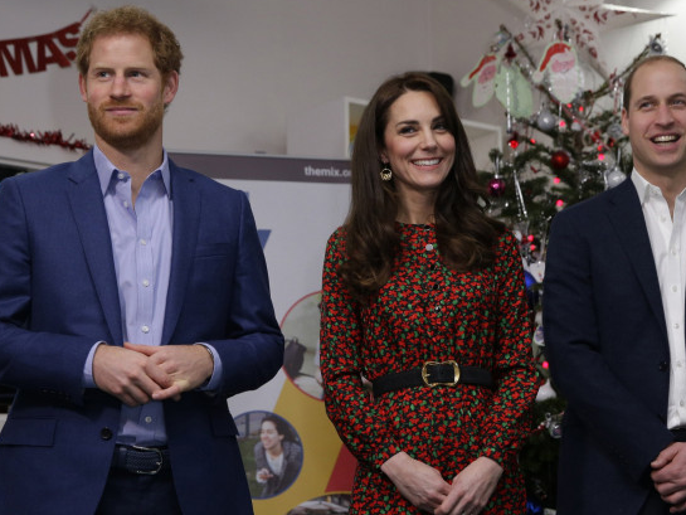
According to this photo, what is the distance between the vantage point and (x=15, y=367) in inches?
71.0

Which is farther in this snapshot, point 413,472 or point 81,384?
point 413,472

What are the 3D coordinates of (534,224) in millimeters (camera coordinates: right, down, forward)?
(741, -127, 3923)

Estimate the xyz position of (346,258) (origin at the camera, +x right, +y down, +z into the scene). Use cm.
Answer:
(1, 0, 238)

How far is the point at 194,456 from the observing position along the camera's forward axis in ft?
6.14

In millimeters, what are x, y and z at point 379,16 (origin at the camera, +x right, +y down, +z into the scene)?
(229, -1501, 6382)

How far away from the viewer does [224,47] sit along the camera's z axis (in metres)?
5.66

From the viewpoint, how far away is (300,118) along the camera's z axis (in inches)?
218

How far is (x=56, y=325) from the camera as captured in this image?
1.89 m

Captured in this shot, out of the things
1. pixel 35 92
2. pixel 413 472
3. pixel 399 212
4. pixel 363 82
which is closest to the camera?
pixel 413 472

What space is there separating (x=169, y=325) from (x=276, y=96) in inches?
158

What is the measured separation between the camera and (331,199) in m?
3.80

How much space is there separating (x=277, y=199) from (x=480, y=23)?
115 inches

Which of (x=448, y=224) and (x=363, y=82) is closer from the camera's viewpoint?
(x=448, y=224)

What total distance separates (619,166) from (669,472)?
2.15 meters

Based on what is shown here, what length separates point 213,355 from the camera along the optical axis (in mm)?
1897

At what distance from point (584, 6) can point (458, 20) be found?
6.05 feet

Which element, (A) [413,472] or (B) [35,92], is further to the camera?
(B) [35,92]

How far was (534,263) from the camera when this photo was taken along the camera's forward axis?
3.83 metres

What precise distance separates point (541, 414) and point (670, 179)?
1.50m

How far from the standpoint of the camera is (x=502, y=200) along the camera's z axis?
4.00 m

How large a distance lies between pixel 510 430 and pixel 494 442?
0.15 feet

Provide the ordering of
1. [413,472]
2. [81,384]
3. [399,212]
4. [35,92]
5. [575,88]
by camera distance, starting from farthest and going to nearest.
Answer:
[35,92], [575,88], [399,212], [413,472], [81,384]
